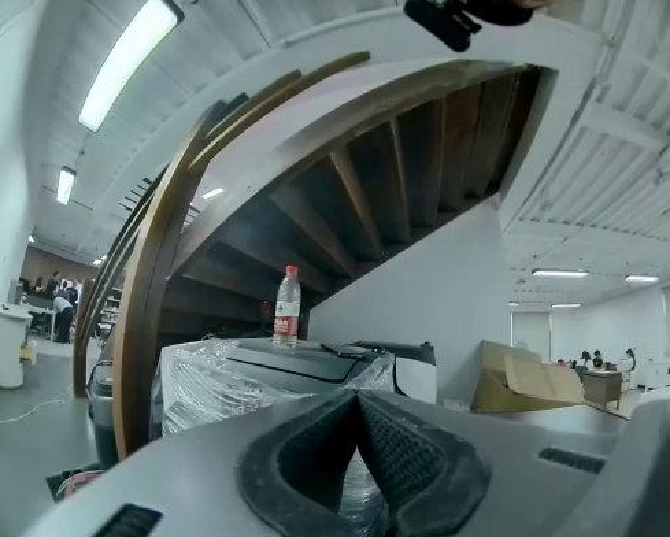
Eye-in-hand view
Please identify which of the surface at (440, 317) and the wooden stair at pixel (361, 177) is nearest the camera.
the wooden stair at pixel (361, 177)

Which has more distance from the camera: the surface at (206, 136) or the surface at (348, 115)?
the surface at (206, 136)

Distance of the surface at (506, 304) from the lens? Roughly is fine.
130 centimetres

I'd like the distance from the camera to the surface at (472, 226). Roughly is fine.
153 centimetres

